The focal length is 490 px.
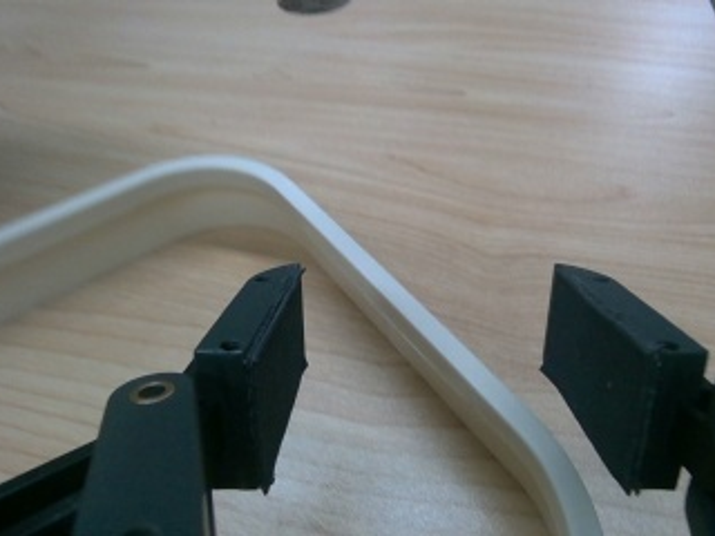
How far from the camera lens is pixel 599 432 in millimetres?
82

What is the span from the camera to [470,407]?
0.401 ft

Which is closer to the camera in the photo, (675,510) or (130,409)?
(130,409)

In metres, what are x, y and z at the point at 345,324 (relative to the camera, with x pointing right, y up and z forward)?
(-0.004, -0.019, 0.159)

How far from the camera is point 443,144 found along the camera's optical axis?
0.705 ft

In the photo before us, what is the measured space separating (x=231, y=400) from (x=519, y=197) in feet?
0.51

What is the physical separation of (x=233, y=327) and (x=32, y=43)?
1.061 feet

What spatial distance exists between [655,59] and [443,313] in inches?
8.09

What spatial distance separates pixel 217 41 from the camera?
292 millimetres

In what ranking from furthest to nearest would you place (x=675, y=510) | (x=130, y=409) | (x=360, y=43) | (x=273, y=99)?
(x=360, y=43) > (x=273, y=99) > (x=675, y=510) > (x=130, y=409)

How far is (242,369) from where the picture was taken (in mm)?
68

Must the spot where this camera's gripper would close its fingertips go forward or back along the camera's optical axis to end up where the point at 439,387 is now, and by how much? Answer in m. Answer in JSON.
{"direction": "forward", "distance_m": 0.025}

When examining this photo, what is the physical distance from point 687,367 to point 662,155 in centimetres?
17.0

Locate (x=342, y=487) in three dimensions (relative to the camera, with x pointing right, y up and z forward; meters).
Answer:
(-0.004, -0.058, 0.127)

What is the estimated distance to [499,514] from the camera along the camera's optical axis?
120 mm

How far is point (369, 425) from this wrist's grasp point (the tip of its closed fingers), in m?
0.05

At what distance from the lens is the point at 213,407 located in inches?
2.76

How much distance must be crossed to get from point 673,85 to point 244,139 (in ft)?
0.70

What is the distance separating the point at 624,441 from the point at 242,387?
6.0 centimetres

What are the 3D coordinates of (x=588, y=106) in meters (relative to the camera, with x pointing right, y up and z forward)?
(0.112, 0.078, 0.227)

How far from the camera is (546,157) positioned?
0.673 ft

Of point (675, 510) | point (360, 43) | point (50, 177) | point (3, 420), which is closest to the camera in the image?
point (675, 510)

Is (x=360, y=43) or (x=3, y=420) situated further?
(x=360, y=43)

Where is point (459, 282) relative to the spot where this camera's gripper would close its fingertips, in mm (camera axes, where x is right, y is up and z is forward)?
(20, 1, 55)

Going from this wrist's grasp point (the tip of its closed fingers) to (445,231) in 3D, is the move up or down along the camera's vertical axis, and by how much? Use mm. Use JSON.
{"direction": "up", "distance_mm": 20}

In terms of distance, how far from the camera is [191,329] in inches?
6.38
